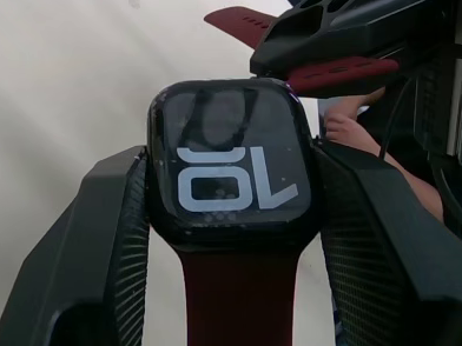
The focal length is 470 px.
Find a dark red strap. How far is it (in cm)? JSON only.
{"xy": [239, 294], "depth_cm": 8.9}
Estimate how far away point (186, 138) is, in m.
0.093
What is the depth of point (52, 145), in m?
0.190
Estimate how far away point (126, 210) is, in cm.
7.5
